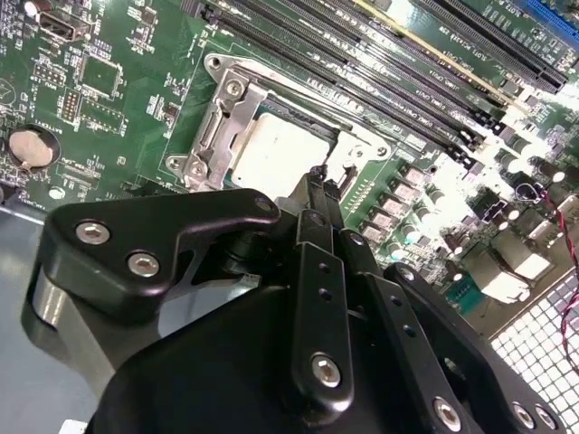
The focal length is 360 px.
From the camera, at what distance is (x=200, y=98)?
0.172 metres

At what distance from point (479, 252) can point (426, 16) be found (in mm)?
142

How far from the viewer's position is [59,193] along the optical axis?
195 mm

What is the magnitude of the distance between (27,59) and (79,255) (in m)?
0.147

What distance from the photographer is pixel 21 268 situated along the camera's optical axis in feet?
0.567

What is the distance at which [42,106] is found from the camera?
17.2cm

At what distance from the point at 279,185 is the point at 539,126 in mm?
139

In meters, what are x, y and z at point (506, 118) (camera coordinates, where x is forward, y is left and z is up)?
(0.173, -0.107, 0.047)

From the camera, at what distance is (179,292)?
0.312 feet

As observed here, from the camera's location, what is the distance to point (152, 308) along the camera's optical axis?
0.229 ft

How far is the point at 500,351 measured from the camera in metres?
0.209

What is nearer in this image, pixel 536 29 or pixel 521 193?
pixel 536 29

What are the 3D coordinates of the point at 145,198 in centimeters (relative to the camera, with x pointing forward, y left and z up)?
(8.8, 3.5, 0.4)

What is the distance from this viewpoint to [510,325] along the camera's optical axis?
0.209m

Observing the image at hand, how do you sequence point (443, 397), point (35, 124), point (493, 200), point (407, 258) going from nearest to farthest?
point (443, 397), point (35, 124), point (493, 200), point (407, 258)

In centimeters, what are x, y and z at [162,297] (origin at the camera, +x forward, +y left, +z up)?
(7.0, 2.5, -1.6)

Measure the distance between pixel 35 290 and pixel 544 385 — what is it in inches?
8.86

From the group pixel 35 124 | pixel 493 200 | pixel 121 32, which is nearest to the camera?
pixel 121 32

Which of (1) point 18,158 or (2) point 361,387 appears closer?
(2) point 361,387

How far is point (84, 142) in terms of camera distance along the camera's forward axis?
0.597ft

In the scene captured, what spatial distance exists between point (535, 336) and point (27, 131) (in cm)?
28.5

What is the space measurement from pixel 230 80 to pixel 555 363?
0.214m

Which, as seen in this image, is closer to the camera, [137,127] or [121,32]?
[121,32]
